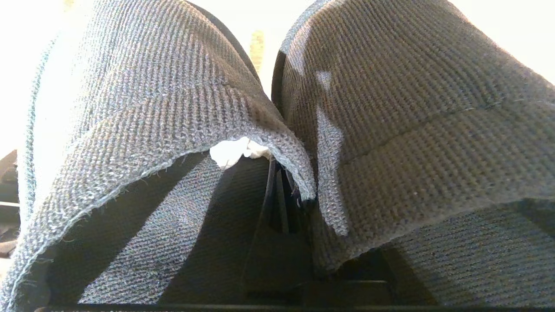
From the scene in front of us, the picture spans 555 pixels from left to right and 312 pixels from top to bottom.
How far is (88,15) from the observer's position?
11.0 cm

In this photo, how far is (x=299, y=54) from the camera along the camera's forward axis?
0.411ft

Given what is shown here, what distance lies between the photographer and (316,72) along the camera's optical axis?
11.1cm

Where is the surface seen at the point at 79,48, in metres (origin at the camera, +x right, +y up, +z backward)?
(-0.074, 0.041, -0.103)

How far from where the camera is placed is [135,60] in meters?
0.089

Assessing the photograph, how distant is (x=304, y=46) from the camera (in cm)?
12.5

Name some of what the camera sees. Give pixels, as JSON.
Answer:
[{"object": "slippers", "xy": [277, 130]}]

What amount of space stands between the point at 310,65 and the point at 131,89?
6.9cm

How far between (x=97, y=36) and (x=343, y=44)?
0.092 m

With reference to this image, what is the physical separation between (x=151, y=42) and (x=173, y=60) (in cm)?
1.3

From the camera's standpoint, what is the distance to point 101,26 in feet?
0.340

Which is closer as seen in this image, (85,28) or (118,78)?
(118,78)

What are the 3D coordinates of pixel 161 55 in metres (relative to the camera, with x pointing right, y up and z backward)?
(-0.037, 0.033, -0.089)

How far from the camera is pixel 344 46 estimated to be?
0.108 m

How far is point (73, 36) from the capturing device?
0.359 feet
